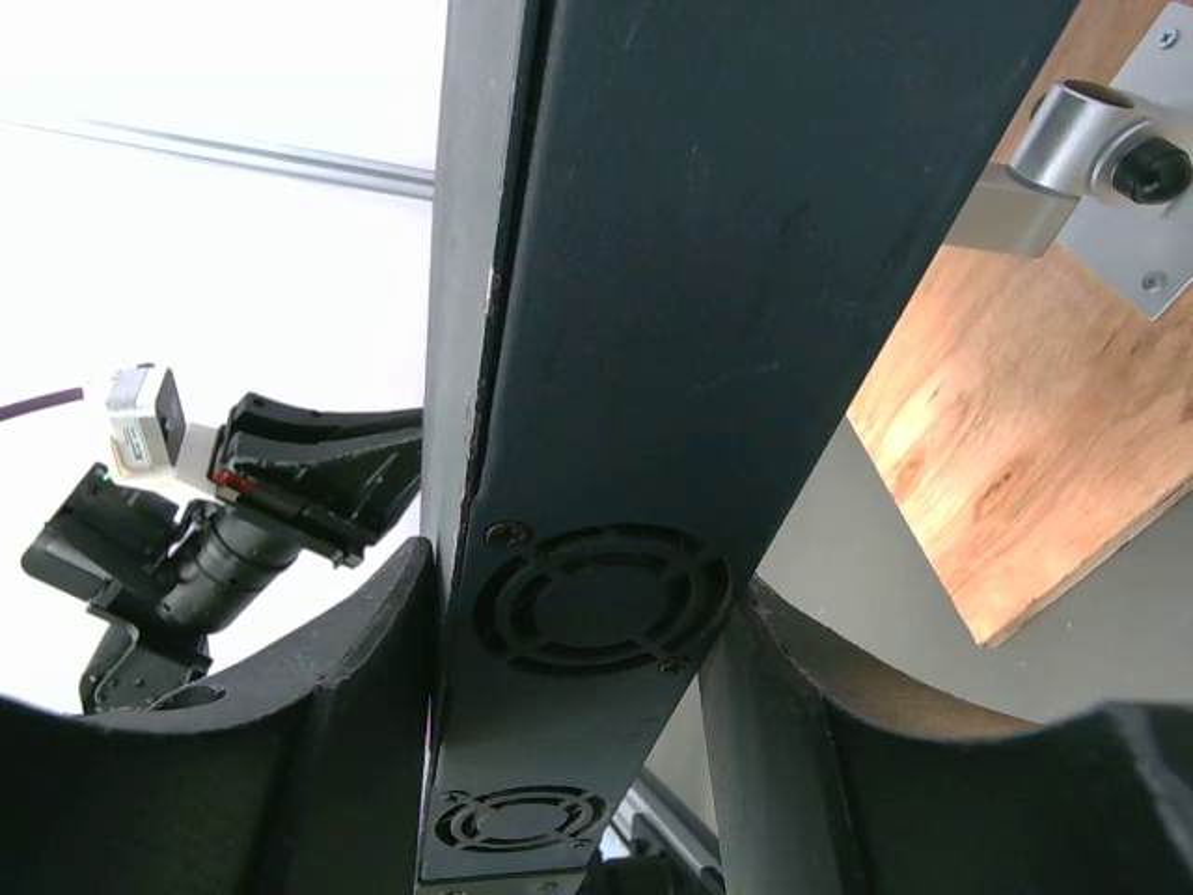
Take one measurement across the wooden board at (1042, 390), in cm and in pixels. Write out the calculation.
True span ≈ 16.7 cm
Opposite edges: (897, 502), (1139, 316)
Apparent span = √((1139 − 897)² + (502 − 316)²) = 305 px
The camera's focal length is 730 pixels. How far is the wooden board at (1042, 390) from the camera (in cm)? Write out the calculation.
Distance = focal length × true span / apparent span = 730 × 16.7 / 305 = 40.0 cm
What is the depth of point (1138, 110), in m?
0.27
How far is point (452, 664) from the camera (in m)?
0.11
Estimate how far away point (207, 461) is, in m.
0.40
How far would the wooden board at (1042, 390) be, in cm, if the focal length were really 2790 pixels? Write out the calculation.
Distance = focal length × true span / apparent span = 2790 × 16.7 / 305 = 152.8 cm
